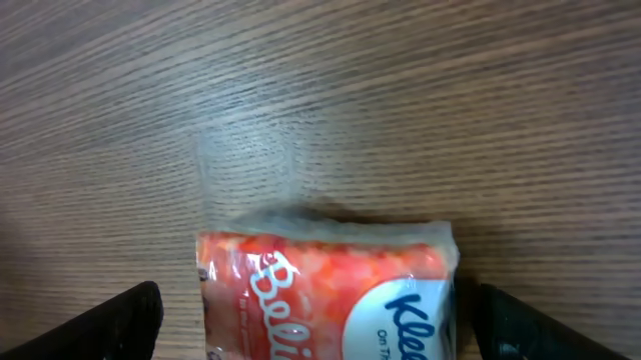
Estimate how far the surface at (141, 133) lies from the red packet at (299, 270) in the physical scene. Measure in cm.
approximately 9.3 centimetres
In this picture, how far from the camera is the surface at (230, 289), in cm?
approximately 8.8 centimetres
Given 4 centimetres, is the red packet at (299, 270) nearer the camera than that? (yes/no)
no
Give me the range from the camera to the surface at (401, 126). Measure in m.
approximately 0.099 metres
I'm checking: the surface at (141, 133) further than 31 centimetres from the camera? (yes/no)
no
